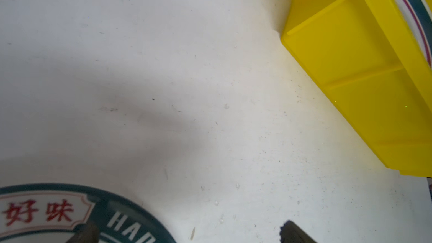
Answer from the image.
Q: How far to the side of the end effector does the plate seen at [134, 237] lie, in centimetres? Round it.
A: Probably 3 cm to the left.
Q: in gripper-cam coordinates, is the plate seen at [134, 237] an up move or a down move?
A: Needs to go down.
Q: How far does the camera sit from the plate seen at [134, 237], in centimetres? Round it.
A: Roughly 11 cm from the viewpoint.
